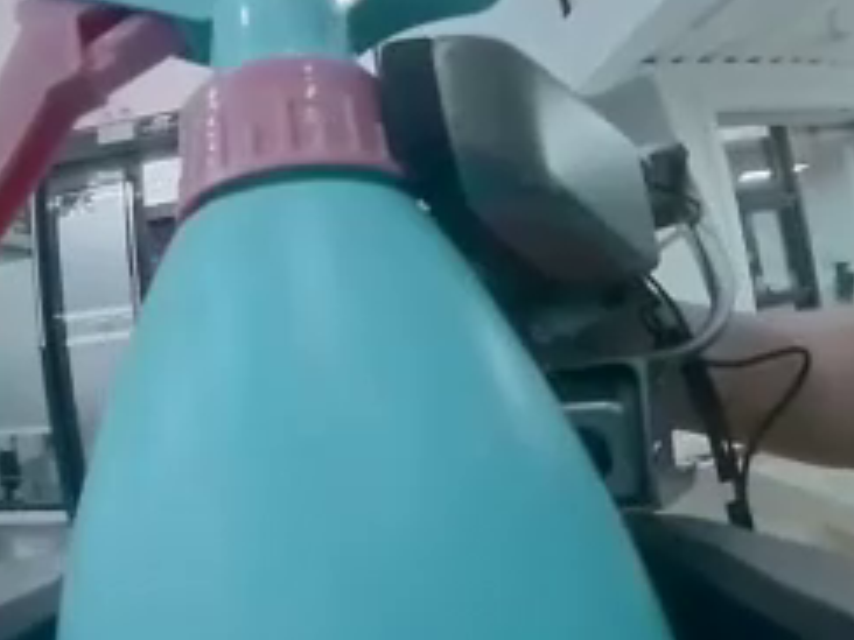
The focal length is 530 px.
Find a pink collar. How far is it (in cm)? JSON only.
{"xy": [281, 127], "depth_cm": 8.0}
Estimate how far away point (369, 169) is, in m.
0.082
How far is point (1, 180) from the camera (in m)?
0.111
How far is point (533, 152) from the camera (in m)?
0.100
